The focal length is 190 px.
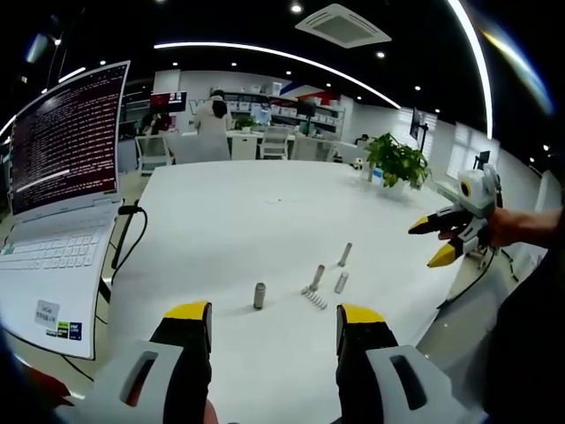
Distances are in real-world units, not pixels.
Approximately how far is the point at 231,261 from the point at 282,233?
160 mm

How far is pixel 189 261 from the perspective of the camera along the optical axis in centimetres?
34.6

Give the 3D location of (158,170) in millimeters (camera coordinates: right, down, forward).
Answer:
(-654, -271, 843)

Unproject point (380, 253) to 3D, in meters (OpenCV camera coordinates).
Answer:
(0.277, 0.090, 0.445)

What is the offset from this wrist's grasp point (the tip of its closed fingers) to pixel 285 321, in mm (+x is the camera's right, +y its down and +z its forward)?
(8, 101, 148)

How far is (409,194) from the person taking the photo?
3.415ft

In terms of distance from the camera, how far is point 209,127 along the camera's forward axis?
2.10 metres

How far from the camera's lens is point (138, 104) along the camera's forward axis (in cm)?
333.0

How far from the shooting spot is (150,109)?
7.128ft

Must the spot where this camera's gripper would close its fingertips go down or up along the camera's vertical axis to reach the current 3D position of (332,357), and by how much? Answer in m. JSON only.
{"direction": "down", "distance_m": 0.141}

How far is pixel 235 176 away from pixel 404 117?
661.3 centimetres

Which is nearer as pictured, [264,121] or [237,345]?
[237,345]

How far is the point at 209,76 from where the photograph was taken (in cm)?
417.0

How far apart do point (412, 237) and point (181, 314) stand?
0.71 metres

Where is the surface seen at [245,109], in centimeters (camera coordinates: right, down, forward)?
(-98.0, -333.4, 487.3)

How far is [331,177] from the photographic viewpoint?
1043 mm

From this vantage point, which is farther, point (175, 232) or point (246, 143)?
point (246, 143)

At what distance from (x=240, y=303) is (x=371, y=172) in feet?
3.54

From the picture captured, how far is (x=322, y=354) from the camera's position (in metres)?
0.22

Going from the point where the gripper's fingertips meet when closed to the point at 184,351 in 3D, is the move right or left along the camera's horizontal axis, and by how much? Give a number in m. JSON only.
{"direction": "left", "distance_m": 0.038}

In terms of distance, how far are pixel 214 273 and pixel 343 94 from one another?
7.72 m

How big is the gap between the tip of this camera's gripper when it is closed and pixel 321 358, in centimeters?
17.9

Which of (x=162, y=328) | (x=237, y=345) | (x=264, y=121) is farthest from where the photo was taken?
(x=264, y=121)

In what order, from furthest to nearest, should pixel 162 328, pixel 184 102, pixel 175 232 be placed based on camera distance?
1. pixel 184 102
2. pixel 175 232
3. pixel 162 328

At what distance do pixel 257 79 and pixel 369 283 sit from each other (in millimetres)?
6384

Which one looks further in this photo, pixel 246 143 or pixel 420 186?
pixel 246 143

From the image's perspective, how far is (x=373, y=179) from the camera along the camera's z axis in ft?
3.91
